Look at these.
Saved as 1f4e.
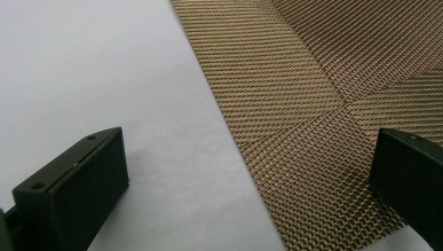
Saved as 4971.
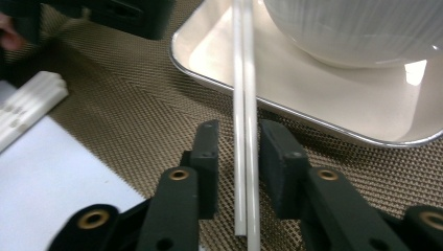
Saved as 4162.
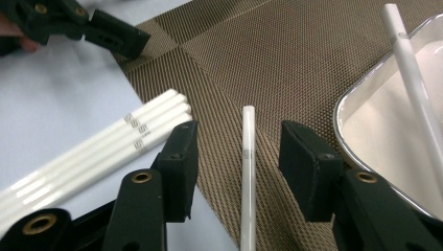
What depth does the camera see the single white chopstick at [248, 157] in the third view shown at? Approximately 12.8 cm.
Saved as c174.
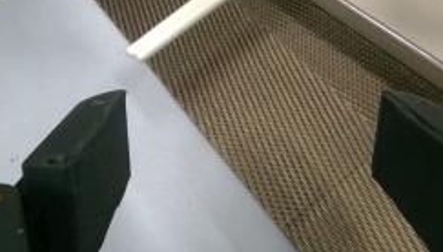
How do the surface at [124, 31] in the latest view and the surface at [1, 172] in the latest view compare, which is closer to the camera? The surface at [1, 172] in the latest view, it seems.
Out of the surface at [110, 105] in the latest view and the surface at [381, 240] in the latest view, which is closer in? The nearer one is the surface at [110, 105] in the latest view.
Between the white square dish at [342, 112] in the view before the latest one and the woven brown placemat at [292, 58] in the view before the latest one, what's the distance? approx 6.4 cm
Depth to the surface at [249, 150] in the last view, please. Close to 14.4 cm.
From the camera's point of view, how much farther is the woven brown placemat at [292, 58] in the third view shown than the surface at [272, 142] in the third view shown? Something like 3.5 cm.
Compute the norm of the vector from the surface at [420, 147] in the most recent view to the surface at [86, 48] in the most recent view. Just about 13.9 cm.
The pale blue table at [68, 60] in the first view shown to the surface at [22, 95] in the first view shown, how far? It's about 2.6 cm.
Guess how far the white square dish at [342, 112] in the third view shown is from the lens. Roughly 12.2 cm.
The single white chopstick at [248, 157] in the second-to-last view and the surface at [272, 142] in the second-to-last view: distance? 1.8 cm
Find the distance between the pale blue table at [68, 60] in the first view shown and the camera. Looks like 12.2 cm.
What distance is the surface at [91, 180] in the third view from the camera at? It's roughly 12.6 cm from the lens.
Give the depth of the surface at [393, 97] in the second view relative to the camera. Somewhere near 12.1 cm.
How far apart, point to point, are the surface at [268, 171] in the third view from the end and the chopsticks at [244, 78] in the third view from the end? Looks like 4.1 cm.
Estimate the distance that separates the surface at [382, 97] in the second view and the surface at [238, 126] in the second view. approx 8.7 cm
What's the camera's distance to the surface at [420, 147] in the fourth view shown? I'd estimate 7.9 cm.
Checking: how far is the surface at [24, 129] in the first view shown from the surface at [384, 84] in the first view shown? Approximately 16.2 cm.
